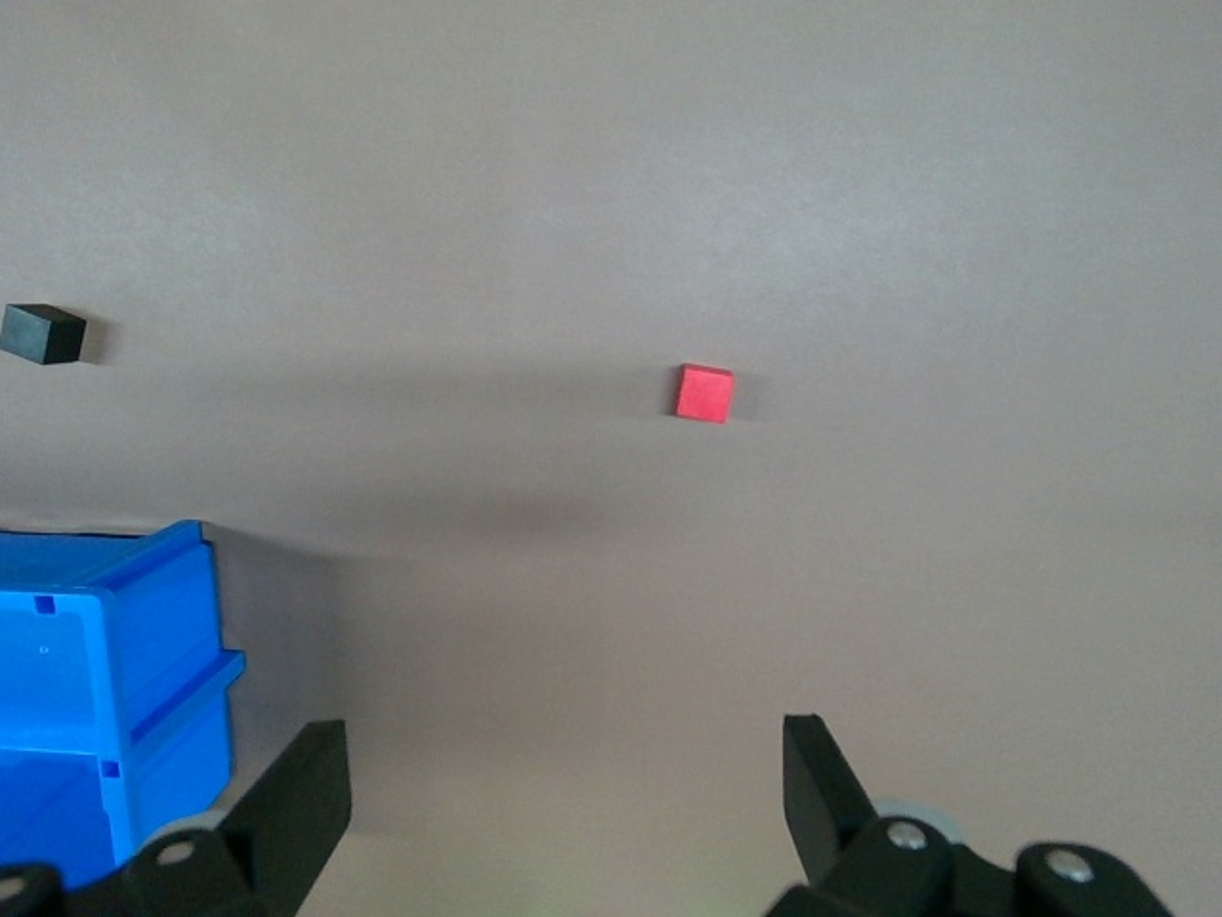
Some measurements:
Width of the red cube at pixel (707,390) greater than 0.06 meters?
Nope.
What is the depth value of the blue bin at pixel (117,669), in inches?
18.8 inches from the camera.
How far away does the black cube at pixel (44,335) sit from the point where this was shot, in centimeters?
It's 54.1 centimeters away.
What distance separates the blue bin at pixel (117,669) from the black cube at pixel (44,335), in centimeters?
The distance is about 25.7 centimeters.
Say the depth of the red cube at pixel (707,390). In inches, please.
I'd say 20.7 inches.
